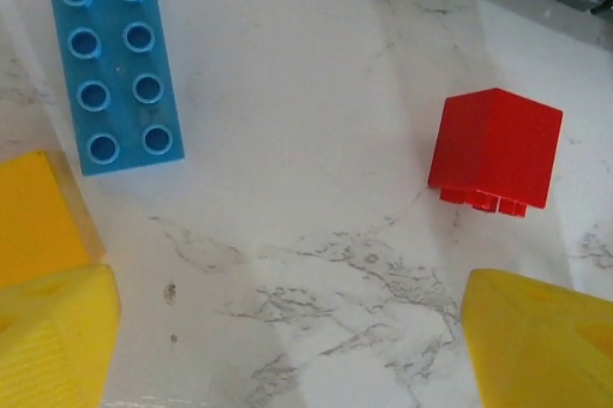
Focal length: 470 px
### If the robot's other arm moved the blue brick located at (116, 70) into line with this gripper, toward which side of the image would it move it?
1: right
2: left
1

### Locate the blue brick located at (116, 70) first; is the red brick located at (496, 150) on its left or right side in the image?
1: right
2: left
1

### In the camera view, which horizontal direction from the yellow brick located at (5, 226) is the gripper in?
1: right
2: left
1

